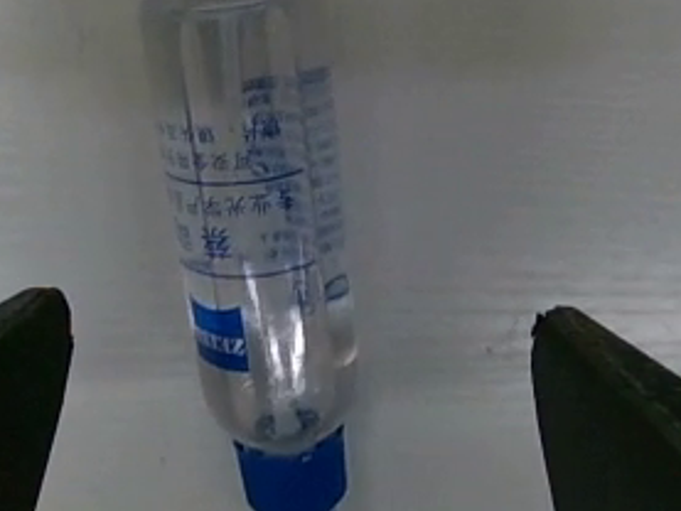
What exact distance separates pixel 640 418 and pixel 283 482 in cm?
11.3

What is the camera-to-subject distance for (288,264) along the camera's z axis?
0.172m

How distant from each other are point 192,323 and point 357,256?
0.041m

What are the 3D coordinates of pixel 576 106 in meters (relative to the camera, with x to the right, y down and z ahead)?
(0.049, -0.031, 0.198)

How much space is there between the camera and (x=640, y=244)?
0.699ft

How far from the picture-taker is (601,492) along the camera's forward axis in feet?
0.363

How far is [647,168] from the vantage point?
0.206 meters

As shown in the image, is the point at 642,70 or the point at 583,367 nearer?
the point at 583,367

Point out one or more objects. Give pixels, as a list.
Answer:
- clear bottle (256, 239)

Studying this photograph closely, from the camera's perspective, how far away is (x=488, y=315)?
0.215 metres

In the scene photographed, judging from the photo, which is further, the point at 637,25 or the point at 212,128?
the point at 637,25

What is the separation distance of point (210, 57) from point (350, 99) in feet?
0.137

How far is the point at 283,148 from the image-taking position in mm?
164

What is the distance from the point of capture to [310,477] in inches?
7.77

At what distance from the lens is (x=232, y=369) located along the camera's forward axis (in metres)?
0.181

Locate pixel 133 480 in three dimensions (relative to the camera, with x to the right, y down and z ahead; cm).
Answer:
(-4.7, 5.1, 22.1)

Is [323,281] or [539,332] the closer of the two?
[539,332]

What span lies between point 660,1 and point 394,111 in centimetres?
5.8
